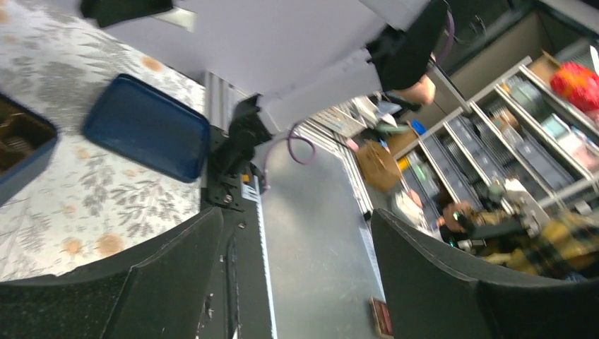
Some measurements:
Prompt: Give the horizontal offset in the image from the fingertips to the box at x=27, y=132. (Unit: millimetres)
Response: Close to 313 millimetres left.

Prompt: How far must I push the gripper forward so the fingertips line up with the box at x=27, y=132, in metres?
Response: I'd say 0.175 metres.

